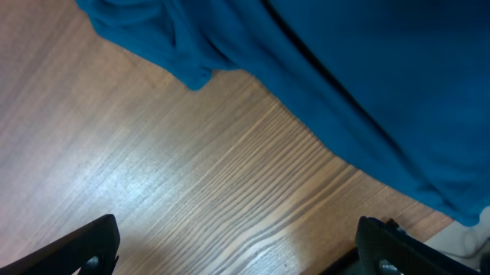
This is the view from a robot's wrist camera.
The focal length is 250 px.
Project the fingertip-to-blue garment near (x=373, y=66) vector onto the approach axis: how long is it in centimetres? roughly 20.5 centimetres
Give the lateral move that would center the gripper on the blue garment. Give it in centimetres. right: 14.1 centimetres
